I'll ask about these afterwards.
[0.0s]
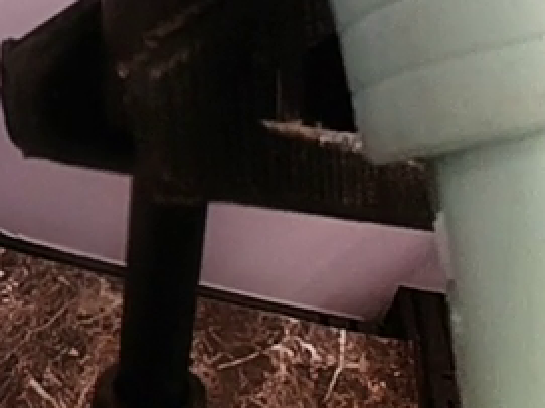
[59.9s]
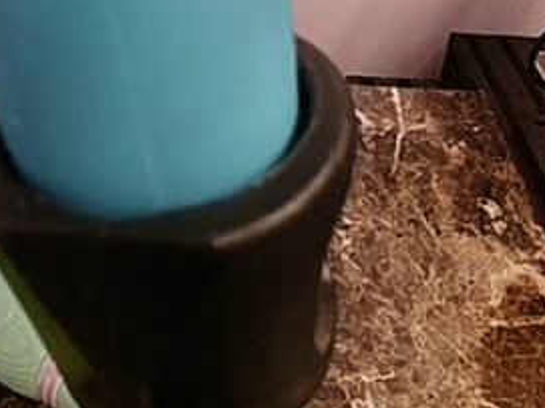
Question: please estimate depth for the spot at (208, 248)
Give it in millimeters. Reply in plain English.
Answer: 57 millimeters, roughly.

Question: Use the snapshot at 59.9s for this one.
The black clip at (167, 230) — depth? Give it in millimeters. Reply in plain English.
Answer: Looks like 56 millimeters.

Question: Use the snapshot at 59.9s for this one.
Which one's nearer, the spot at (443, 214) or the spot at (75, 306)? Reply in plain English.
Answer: The spot at (75, 306) is in front.

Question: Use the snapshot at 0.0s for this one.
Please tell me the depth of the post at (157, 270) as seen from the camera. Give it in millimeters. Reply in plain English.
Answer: Approximately 101 millimeters.

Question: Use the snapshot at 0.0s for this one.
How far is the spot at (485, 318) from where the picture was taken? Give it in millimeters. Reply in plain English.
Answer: Looks like 59 millimeters.

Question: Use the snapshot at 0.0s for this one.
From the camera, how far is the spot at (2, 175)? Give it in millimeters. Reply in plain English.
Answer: That's 635 millimeters.

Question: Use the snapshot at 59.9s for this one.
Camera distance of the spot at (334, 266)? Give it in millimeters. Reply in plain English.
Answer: 345 millimeters from the camera.

